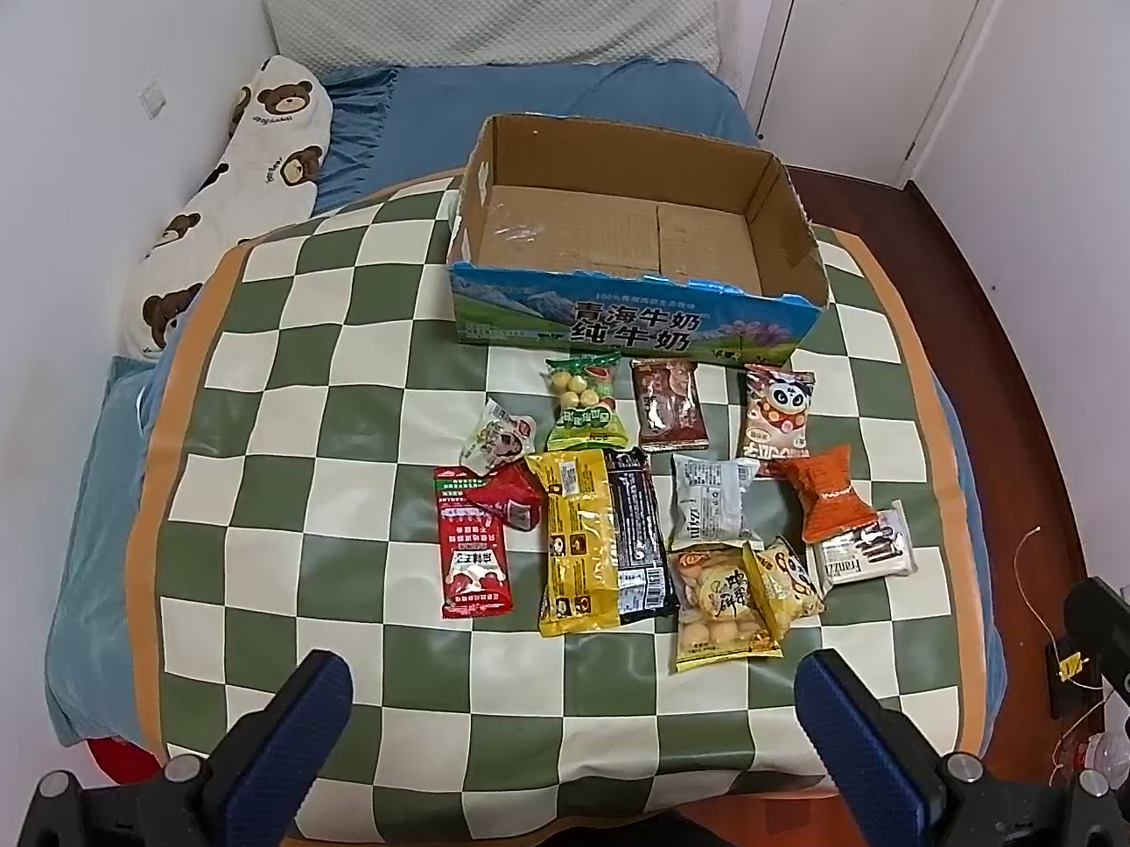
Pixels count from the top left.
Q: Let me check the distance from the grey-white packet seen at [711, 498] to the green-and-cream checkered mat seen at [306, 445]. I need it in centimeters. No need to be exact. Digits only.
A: 35
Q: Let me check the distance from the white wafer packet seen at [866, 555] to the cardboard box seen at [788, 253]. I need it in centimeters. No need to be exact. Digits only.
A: 29
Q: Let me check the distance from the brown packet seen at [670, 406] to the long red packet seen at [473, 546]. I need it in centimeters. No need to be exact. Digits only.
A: 21
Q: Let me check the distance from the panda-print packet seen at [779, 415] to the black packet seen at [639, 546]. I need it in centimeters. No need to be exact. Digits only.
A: 18
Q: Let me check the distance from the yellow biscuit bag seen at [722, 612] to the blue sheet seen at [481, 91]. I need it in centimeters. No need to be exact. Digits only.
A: 158
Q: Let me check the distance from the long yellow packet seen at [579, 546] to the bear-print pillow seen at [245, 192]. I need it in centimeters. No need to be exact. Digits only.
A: 128
